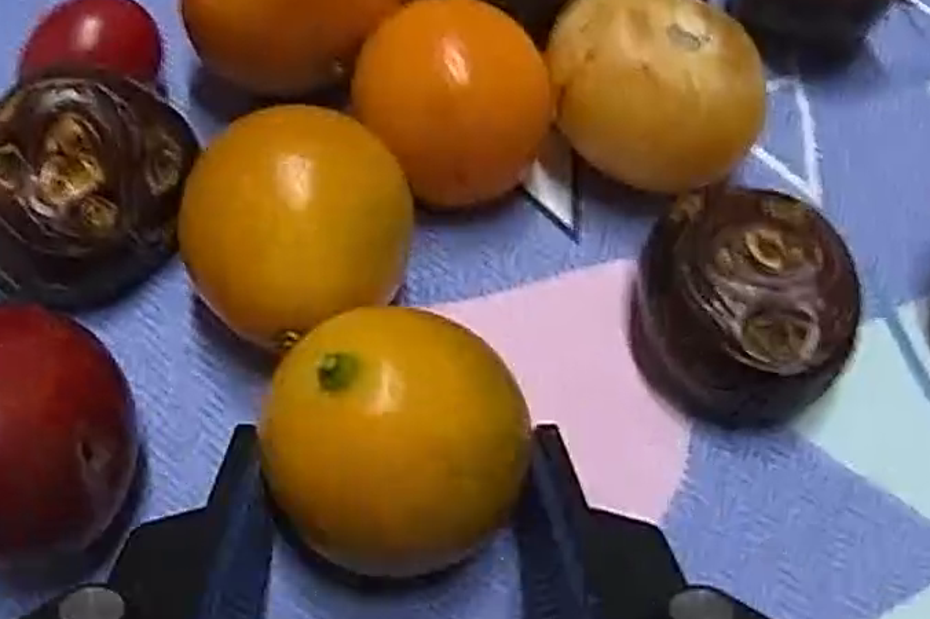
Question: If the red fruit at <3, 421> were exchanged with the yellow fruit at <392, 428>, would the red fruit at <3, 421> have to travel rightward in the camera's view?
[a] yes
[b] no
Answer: a

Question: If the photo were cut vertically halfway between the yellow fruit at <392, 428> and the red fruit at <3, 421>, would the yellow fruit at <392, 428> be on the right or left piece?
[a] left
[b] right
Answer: b

